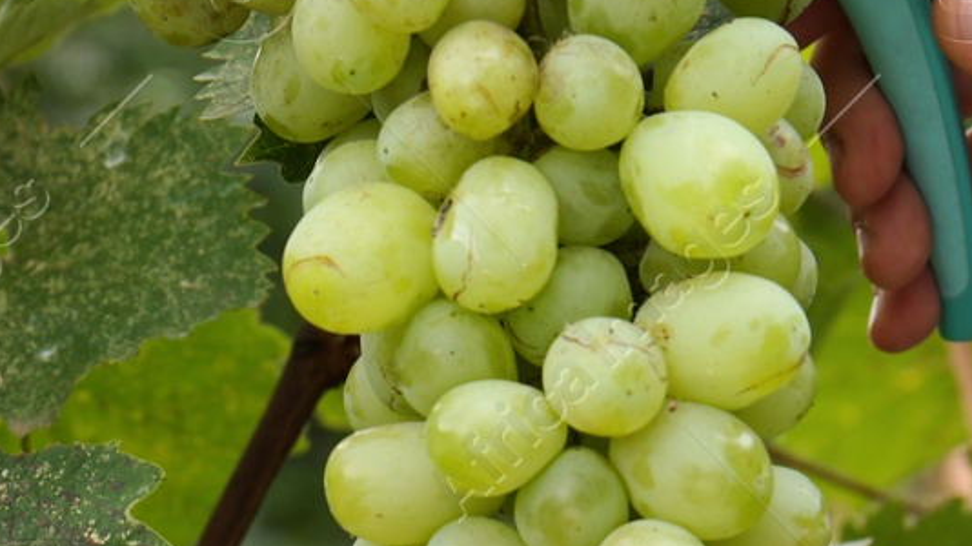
grip width for the green grape @ x=729, y=337 = 0.8 in
the green grape @ x=729, y=337 distance from viewpoint = 19.6 in
